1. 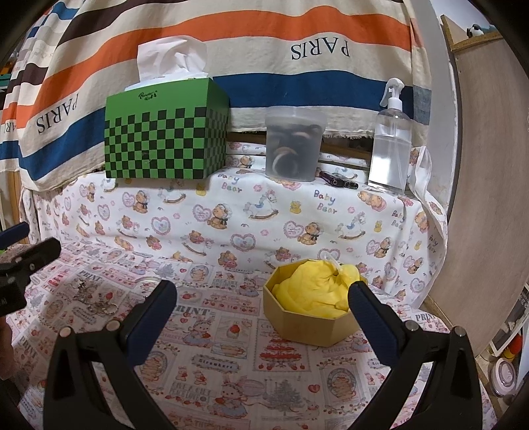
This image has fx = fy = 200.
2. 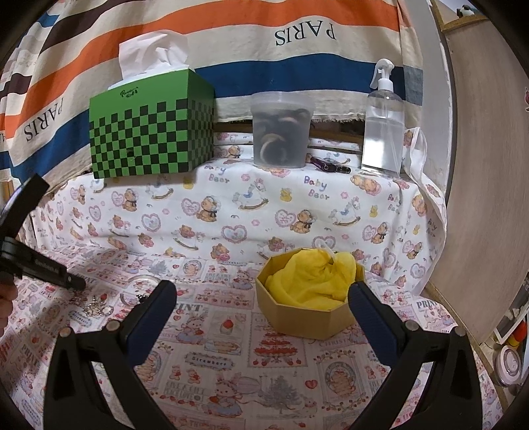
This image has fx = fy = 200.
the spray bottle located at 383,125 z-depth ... 26 centimeters
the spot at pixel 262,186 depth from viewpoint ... 26 centimeters
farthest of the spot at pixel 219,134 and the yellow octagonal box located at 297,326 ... the spot at pixel 219,134
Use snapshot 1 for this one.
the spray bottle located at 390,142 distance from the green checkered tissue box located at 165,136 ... 34 centimeters
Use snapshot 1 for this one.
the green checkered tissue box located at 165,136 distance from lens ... 22 centimeters
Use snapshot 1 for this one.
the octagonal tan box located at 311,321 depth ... 17 centimeters
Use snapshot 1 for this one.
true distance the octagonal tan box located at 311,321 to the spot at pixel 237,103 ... 35 centimeters
